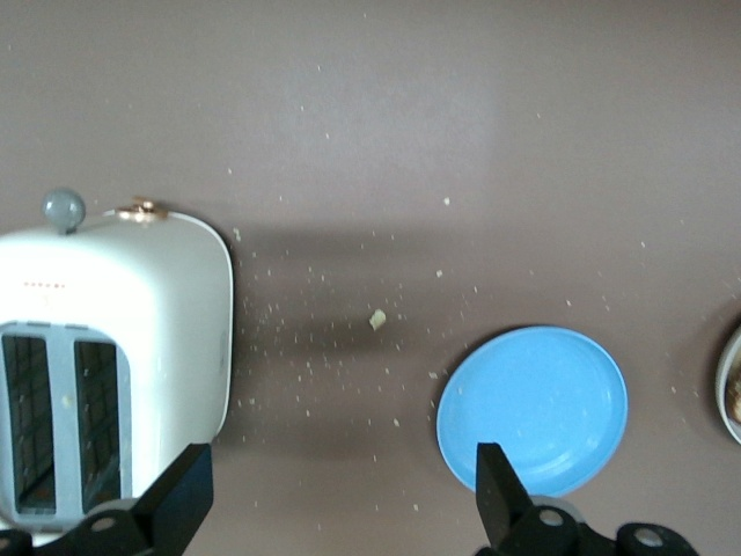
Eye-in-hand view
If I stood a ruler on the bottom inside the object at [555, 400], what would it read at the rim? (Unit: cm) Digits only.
2

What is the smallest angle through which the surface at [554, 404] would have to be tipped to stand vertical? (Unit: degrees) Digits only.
89

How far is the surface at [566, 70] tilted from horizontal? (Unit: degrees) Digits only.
0

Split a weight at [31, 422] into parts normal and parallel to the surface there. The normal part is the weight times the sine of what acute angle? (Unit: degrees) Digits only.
10

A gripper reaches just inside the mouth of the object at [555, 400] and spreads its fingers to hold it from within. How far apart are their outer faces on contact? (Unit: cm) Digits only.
19

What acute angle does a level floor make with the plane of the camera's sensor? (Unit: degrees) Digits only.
13

